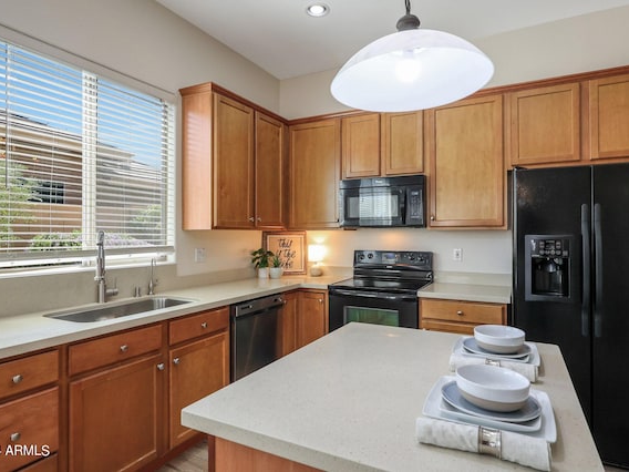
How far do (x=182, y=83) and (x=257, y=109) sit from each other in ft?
1.95

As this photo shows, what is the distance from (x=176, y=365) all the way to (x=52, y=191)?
1.15 meters

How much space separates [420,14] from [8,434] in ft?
10.7

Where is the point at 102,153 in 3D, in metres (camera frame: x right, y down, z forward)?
(-1.29, -0.50, 2.39)

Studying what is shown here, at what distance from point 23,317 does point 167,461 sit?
1060 mm

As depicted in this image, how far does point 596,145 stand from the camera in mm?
2454

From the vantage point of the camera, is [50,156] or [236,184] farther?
[236,184]

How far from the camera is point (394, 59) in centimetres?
129

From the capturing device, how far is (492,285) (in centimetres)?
301

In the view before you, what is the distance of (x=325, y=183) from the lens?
3.44 m

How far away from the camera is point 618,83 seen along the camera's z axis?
2.40m

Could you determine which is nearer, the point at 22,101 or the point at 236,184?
the point at 22,101

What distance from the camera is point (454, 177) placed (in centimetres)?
288

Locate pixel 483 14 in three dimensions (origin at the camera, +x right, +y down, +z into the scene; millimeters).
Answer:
(1223, -1597, 2765)

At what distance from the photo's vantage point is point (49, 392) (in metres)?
1.57

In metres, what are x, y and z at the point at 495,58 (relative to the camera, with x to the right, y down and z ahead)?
(1.46, -1.43, 3.07)

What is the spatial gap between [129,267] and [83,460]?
3.63 feet

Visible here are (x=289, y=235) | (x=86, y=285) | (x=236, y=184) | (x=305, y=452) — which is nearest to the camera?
(x=305, y=452)

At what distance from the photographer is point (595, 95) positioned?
96.6 inches

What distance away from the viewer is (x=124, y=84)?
8.10 feet

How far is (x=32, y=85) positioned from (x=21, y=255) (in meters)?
0.87

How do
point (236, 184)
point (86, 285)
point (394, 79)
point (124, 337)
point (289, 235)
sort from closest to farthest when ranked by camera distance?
point (394, 79), point (124, 337), point (86, 285), point (236, 184), point (289, 235)

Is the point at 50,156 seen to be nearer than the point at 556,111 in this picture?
Yes
